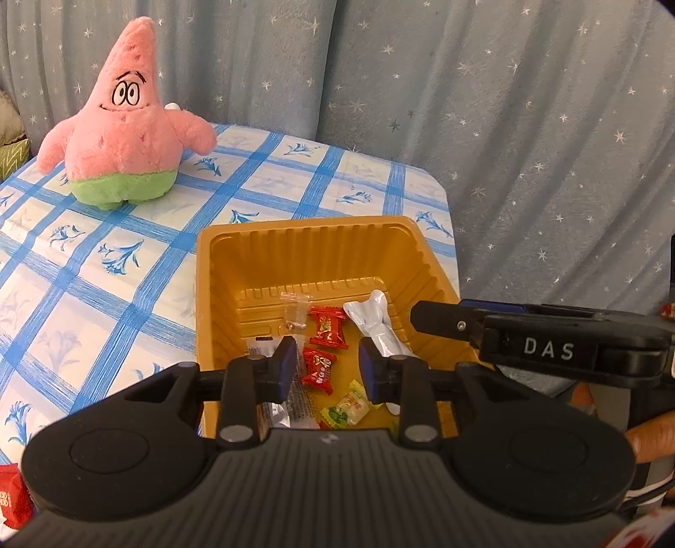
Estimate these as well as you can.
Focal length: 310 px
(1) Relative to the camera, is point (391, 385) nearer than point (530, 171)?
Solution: yes
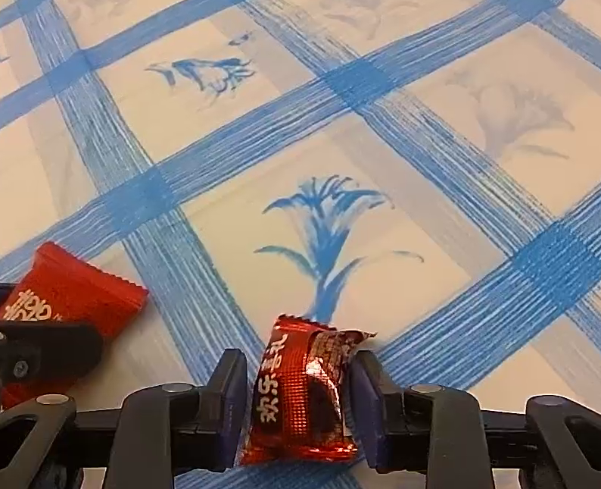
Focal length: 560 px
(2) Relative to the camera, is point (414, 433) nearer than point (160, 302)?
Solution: yes
